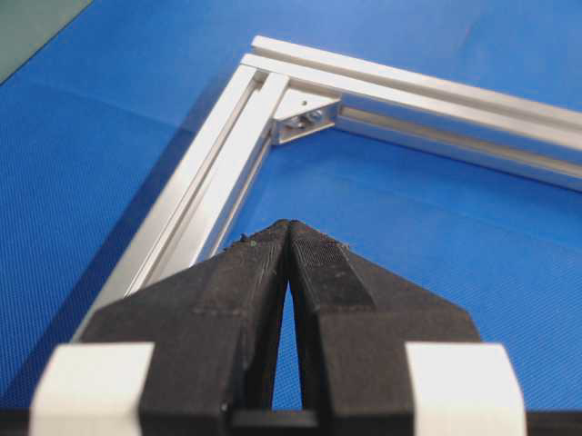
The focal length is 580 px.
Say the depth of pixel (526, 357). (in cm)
Roughly 24.5 centimeters.

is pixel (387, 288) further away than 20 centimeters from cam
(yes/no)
No.

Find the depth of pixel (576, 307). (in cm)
Roughly 26.2 centimeters.

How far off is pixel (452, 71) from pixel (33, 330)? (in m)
Roughly 0.285 meters.

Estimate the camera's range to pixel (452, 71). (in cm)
Roughly 36.8 centimeters.

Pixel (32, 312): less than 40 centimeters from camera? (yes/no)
Yes.

